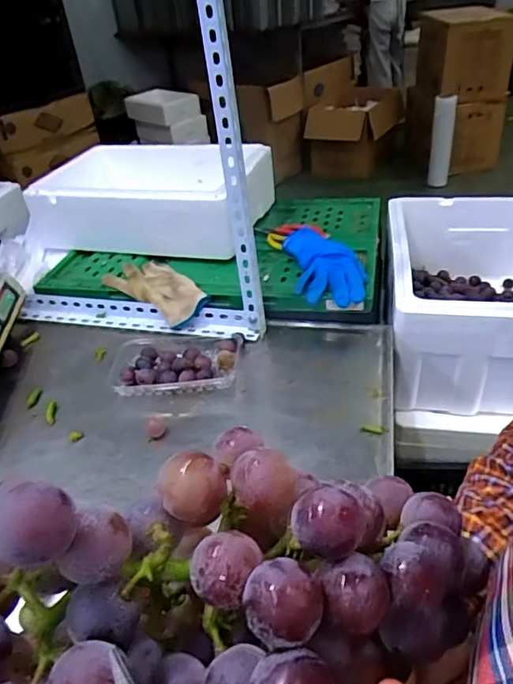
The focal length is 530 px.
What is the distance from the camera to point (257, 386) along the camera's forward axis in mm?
735

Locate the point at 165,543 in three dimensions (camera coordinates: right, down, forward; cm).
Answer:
(-3.3, 7.2, 19.1)

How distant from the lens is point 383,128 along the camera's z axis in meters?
2.603

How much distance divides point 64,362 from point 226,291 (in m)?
0.273

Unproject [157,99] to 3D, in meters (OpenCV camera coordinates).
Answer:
(-0.479, -1.169, 2.573)

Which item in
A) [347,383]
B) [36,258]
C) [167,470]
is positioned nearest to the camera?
[167,470]

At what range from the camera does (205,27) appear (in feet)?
2.074

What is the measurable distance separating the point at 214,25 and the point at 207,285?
0.379m

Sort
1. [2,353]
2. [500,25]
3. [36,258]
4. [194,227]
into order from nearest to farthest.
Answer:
[2,353], [194,227], [36,258], [500,25]

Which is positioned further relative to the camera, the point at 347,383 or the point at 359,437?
the point at 347,383

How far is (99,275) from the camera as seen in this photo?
939mm

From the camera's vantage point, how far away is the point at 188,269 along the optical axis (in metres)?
0.942

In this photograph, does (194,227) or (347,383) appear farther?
(194,227)

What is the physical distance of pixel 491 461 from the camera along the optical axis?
0.360 m

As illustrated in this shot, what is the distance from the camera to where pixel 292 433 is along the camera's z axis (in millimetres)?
658

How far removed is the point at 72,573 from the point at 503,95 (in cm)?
264.2

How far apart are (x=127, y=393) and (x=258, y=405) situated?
183mm

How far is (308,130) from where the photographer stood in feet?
8.808

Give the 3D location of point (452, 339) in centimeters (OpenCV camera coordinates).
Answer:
(28.6, -0.4, 77.5)

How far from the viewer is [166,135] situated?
2759 mm

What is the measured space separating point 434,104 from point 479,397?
1.956m

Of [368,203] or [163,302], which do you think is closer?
[163,302]

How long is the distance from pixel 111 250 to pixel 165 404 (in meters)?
0.395
